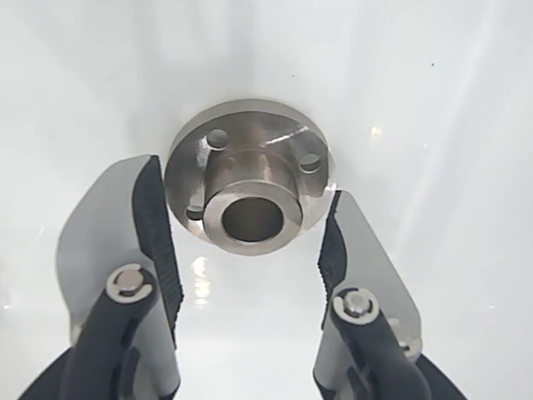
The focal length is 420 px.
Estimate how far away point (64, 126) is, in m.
0.13
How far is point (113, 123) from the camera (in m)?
0.13
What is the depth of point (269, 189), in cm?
11.9
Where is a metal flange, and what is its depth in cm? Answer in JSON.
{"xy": [246, 176], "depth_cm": 11.8}
